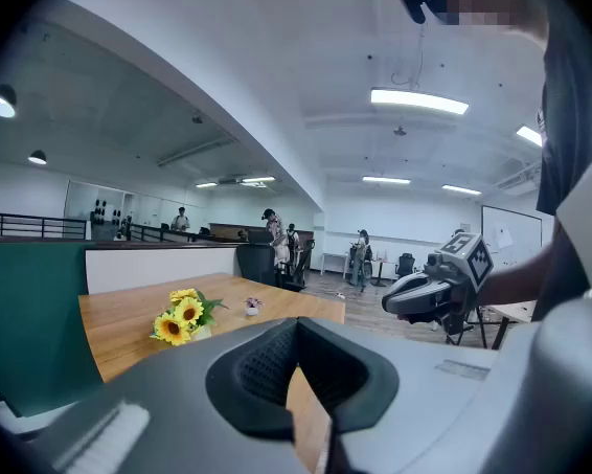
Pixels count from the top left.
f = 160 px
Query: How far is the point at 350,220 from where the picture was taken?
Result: 481 cm.
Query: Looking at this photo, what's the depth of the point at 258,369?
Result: 6 cm.
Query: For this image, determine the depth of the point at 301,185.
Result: 312 cm.
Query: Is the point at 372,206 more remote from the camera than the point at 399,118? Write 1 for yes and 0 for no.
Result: 1
